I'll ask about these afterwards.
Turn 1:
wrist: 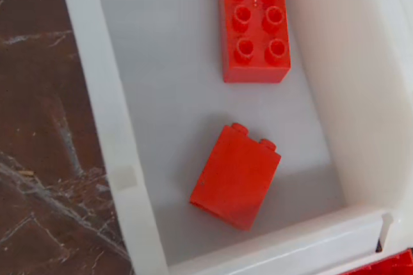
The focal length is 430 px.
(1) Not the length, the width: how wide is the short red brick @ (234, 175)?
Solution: 3.2 cm
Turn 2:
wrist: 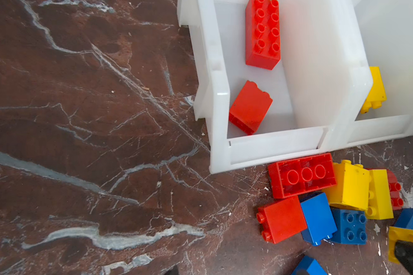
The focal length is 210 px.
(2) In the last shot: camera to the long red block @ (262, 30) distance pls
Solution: 21.4 cm
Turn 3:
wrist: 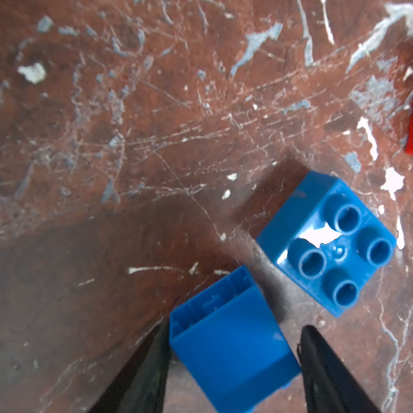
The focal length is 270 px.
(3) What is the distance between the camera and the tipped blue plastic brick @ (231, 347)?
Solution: 8.6 cm
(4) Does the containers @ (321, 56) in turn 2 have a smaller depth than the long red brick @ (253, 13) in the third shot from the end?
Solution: yes
